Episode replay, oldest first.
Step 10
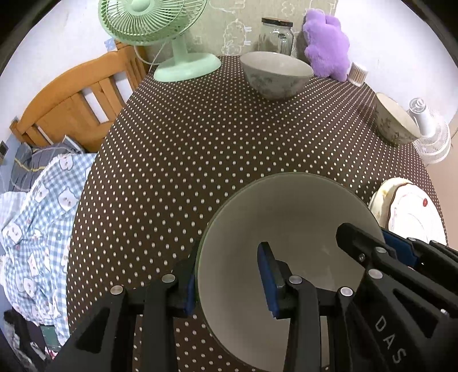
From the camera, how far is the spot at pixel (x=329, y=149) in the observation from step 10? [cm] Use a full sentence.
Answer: Relative to the camera, the spot at pixel (x=329, y=149) in the observation from step 10 sits at a depth of 21.8 cm.
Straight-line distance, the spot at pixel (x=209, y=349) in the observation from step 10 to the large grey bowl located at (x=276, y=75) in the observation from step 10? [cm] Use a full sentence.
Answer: The direct distance between the spot at pixel (x=209, y=349) in the observation from step 10 and the large grey bowl located at (x=276, y=75) in the observation from step 10 works out to 32.8 cm.
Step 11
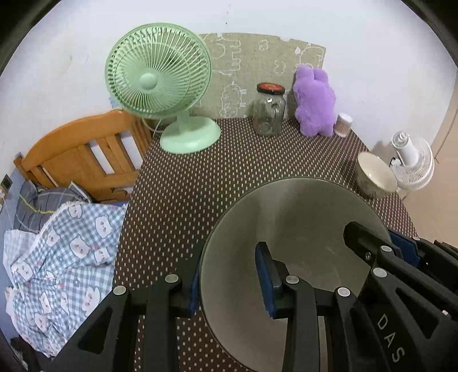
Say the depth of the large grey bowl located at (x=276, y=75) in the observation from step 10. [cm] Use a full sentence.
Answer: The distance from the camera to the large grey bowl located at (x=276, y=75) in the observation from step 10 is 19.1 cm.
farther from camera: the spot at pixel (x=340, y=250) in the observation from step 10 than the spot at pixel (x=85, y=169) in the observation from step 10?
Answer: no
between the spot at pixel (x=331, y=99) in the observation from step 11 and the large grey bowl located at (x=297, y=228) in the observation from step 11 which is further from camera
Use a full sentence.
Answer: Ranking the spot at pixel (x=331, y=99) in the observation from step 11 and the large grey bowl located at (x=297, y=228) in the observation from step 11 by depth, the farther comes out as the spot at pixel (x=331, y=99) in the observation from step 11.
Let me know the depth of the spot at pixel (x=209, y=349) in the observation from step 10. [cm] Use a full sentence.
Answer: As far as I can tell, the spot at pixel (x=209, y=349) in the observation from step 10 is 11.9 cm from the camera.
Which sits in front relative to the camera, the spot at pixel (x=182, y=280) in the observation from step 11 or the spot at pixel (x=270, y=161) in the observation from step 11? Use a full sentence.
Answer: Comparing the spot at pixel (x=182, y=280) in the observation from step 11 with the spot at pixel (x=270, y=161) in the observation from step 11, the nearer to the camera is the spot at pixel (x=182, y=280) in the observation from step 11.
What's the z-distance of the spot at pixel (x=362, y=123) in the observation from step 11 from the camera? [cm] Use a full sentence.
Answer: Looking through the camera, the spot at pixel (x=362, y=123) in the observation from step 11 is about 53.6 cm away.
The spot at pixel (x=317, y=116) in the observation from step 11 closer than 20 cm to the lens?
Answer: no
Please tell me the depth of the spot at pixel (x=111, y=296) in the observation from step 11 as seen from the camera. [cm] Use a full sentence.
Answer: Measured from the camera, the spot at pixel (x=111, y=296) in the observation from step 11 is 5.6 cm away.
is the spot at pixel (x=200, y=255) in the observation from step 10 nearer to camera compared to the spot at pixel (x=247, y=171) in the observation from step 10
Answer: yes
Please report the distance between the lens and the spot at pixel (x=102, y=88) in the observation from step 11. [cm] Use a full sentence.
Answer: The spot at pixel (x=102, y=88) in the observation from step 11 has a depth from the camera of 35.8 cm.
